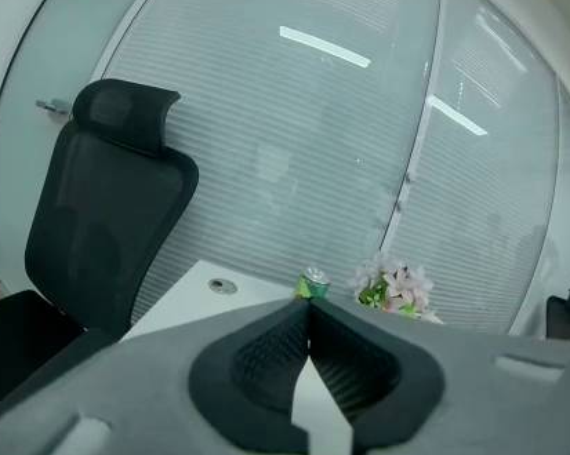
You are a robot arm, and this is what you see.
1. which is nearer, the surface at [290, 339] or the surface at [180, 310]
the surface at [290, 339]
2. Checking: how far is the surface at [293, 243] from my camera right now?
roughly 62 cm
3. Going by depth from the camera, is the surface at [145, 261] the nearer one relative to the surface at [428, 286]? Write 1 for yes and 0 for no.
0
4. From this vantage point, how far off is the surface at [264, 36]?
roughly 49 cm
